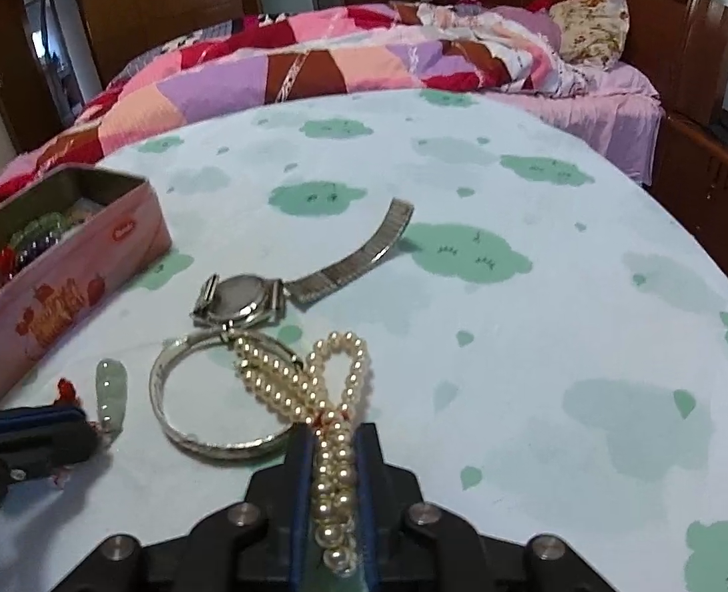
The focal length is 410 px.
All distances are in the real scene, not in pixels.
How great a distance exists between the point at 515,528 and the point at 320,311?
12.4cm

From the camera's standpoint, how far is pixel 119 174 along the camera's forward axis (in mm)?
235

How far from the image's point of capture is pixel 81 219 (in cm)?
27.6

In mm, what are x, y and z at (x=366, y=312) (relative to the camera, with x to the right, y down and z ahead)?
(1, 7, 184)

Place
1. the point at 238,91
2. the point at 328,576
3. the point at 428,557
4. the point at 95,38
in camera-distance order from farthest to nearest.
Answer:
the point at 95,38 > the point at 238,91 > the point at 328,576 > the point at 428,557

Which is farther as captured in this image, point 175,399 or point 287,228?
point 287,228

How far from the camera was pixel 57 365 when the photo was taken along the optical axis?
0.555 feet

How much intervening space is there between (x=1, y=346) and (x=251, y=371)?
0.14 metres

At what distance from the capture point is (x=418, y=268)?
204mm

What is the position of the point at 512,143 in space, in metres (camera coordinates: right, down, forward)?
(0.122, -0.125, 0.303)

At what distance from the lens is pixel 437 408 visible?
144 mm

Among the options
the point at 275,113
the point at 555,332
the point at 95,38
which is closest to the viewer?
the point at 555,332

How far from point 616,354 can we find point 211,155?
34.6cm

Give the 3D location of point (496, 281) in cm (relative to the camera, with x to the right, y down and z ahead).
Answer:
(6.4, -0.7, 19.1)

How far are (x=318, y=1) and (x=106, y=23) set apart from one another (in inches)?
75.16

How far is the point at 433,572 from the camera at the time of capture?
0.06m

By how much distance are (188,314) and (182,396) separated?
0.05 metres

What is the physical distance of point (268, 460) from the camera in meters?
0.13

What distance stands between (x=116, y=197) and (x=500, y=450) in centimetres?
29.2

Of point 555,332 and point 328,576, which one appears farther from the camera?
point 555,332

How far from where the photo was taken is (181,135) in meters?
0.39

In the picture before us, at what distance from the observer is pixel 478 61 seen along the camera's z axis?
95.3 centimetres

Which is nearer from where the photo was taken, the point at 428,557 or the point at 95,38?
the point at 428,557
